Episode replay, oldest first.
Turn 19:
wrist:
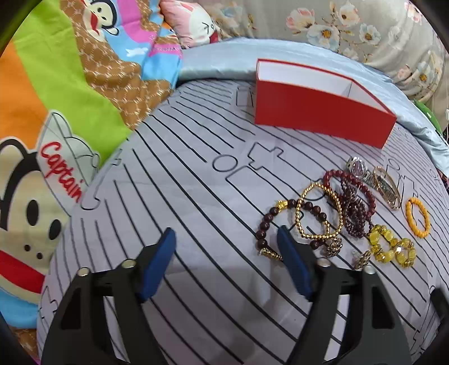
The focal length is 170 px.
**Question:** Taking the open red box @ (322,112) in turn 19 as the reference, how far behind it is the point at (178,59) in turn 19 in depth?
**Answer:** around 189 millimetres

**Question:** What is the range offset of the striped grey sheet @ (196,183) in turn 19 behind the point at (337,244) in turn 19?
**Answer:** around 55 millimetres

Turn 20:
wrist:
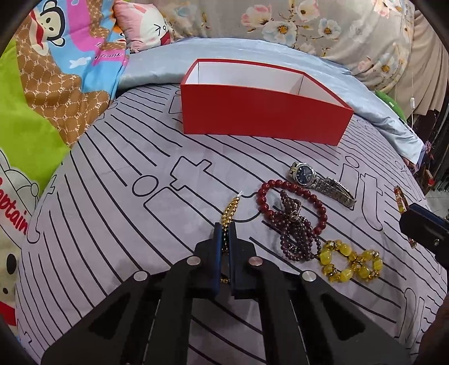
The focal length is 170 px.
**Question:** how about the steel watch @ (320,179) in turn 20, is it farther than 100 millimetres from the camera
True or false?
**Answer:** true

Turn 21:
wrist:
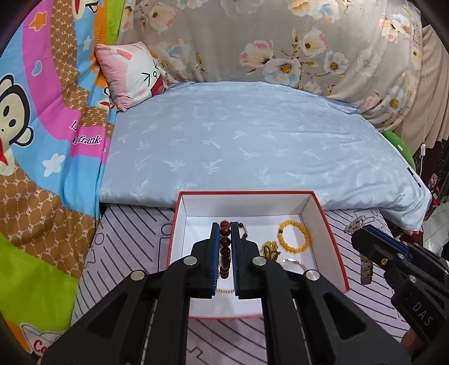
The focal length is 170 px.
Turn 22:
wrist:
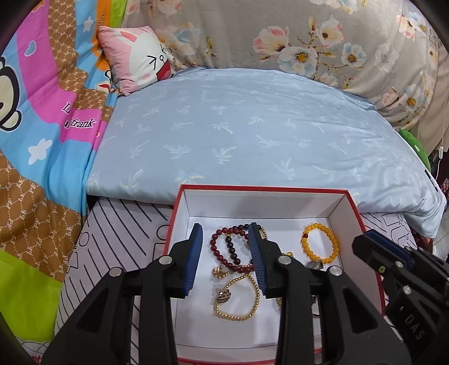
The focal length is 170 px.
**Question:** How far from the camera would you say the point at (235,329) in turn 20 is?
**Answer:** around 84 millimetres

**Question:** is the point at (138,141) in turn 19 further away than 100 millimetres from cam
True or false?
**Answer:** true

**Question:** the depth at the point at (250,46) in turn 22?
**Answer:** around 665 millimetres

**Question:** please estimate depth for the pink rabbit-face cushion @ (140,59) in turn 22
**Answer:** around 506 millimetres

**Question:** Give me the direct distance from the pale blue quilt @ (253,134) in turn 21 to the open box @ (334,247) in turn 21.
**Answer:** around 363 millimetres

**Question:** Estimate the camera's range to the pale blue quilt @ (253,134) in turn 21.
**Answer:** around 472 millimetres

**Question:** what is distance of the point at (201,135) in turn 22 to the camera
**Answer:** around 326 millimetres

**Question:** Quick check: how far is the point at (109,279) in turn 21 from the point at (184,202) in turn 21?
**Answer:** around 192 millimetres

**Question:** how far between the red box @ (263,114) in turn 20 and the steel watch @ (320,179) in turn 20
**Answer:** around 97 millimetres

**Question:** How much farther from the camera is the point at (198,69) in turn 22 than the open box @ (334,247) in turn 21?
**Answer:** 541 millimetres

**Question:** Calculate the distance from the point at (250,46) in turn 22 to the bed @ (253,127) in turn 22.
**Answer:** around 647 millimetres

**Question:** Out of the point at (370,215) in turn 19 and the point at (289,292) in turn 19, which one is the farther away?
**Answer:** the point at (370,215) in turn 19

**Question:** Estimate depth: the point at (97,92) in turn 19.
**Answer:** around 211 millimetres

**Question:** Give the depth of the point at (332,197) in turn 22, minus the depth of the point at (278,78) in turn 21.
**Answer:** -634 millimetres

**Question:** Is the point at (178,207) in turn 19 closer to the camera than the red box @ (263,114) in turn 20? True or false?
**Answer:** true

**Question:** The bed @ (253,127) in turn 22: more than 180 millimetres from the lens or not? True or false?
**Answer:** true

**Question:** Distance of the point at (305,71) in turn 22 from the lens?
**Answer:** around 734 millimetres

